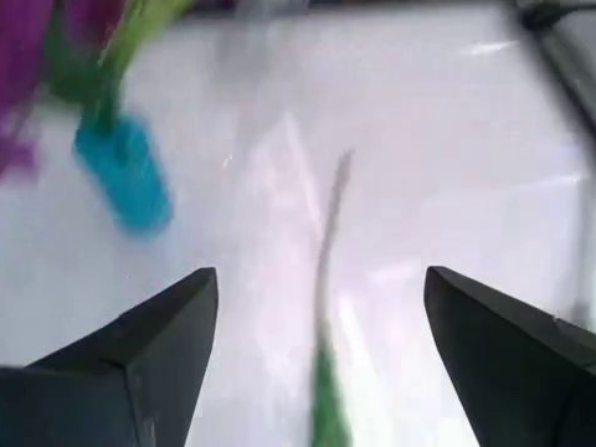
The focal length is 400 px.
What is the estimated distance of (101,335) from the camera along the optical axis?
0.066 m

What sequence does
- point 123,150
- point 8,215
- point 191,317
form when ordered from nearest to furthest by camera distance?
point 191,317, point 123,150, point 8,215

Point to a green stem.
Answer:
[327, 395]

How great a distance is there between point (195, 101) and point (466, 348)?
1.443 ft

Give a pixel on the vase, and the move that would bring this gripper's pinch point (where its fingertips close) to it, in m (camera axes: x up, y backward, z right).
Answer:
(128,174), offset (0.058, -0.215, -0.145)

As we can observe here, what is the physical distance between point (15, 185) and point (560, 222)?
1.896 ft

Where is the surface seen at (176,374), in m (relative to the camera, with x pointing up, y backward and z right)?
(-0.028, -0.075, -0.023)

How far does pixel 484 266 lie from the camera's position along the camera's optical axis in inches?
16.33

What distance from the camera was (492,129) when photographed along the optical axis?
49.6 cm

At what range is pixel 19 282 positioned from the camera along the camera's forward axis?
356 millimetres

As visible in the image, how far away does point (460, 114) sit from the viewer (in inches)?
19.67

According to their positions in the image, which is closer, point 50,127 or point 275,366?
point 275,366

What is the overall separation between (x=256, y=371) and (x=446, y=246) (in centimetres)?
22.6

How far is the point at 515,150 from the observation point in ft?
1.595

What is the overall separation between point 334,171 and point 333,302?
14.4cm

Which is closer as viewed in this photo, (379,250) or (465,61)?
(379,250)

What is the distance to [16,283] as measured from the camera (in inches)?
13.99

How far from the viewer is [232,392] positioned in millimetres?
335

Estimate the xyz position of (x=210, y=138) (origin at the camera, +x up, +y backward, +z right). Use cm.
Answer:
(9.5, -44.3, -9.8)
